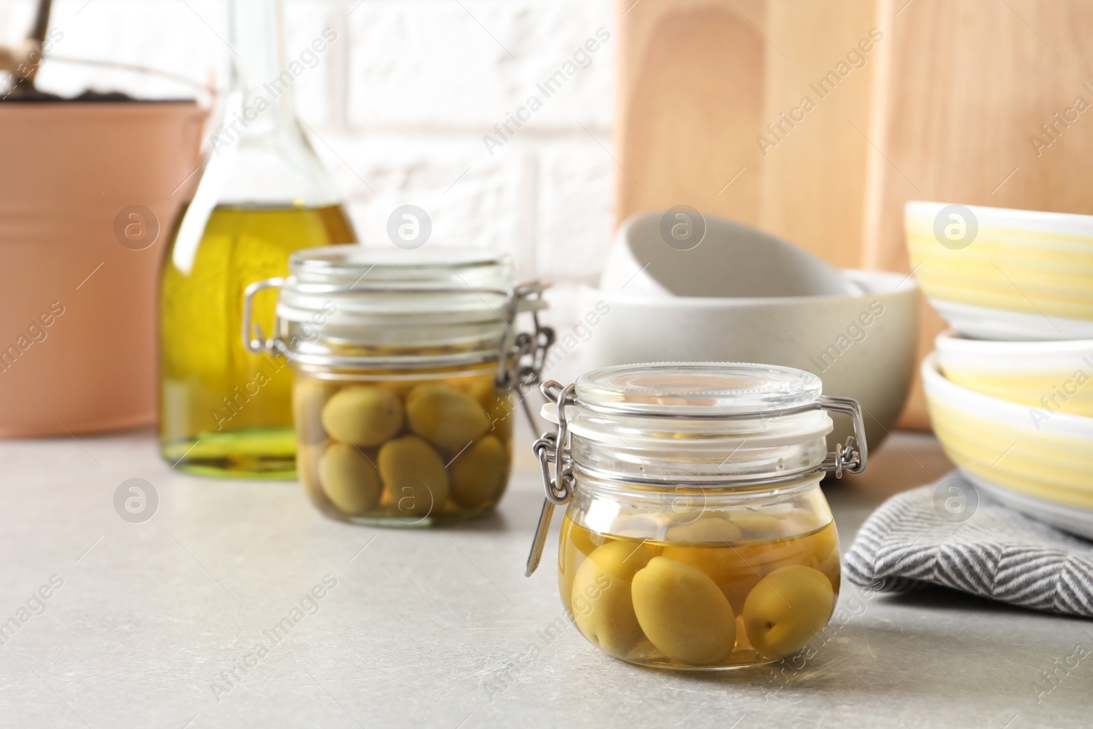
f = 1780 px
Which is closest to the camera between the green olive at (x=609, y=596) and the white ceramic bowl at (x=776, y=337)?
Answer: The green olive.
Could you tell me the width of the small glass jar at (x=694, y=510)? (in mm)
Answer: 99 millimetres.
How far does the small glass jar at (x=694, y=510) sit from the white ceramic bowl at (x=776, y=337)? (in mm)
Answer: 188 millimetres.
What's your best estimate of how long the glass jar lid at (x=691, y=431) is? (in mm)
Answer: 104 millimetres.
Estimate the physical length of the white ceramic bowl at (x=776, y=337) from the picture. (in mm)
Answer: 140 millimetres.
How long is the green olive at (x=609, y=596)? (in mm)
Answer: 33 millimetres.
